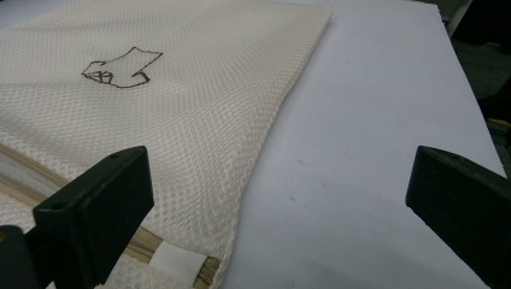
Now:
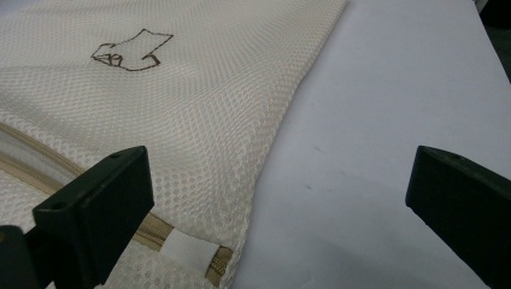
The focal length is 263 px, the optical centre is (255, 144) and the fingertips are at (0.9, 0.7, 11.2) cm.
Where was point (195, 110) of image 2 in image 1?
[184, 126]
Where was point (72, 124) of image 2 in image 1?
[62, 141]
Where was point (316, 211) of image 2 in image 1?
[300, 221]
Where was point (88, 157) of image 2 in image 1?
[79, 172]
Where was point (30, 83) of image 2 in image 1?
[21, 100]
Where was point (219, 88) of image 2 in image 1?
[207, 105]
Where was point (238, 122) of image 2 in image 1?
[224, 137]
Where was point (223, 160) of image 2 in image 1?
[211, 174]
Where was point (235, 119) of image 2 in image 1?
[222, 135]
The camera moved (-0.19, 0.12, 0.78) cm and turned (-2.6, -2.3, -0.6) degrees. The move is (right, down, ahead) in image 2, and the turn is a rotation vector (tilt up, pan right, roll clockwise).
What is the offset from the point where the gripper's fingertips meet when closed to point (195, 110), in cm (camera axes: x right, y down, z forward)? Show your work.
In image 1: (184, 126)
Lens distortion: small
With the camera's turn undone = (184, 126) rotated by (2.6, 2.3, 0.6) degrees = (195, 114)
Shift in y = 114 − 110 = 4 px, too small to triangulate
Depth by eye ≈ 15.9 cm
Right of the camera = (x − centre x) × depth / focal length = (195 − 255) × 15.9 / 263 = -3.6 cm
Down from the camera = (y − centre y) × depth / focal length = (110 − 144) × 15.9 / 263 = -2.1 cm
From the fingertips = (right, down, depth) − fingertips = (-3.6, -2.1, 15.9) − (0.9, 0.7, 11.2) = (-4.5, -2.8, 4.7) cm
Would the fingertips close on that exact spot? no
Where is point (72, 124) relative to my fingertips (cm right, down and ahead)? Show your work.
In image 1: (62, 141)
Lens distortion: small
With the camera's turn undone = (62, 141) rotated by (2.6, 2.3, 0.6) degrees = (78, 127)
Shift in x = 78 − 72 = 6 px, too small to triangulate
Depth by eye ≈ 14.9 cm
Right of the camera = (x − centre x) × depth / focal length = (72 − 255) × 14.9 / 263 = -10.4 cm
Down from the camera = (y − centre y) × depth / focal length = (124 − 144) × 14.9 / 263 = -1.1 cm
From the fingertips = (right, down, depth) − fingertips = (-10.4, -1.1, 14.9) − (0.9, 0.7, 11.2) = (-11.3, -1.8, 3.7) cm
Would the fingertips close on that exact spot? no
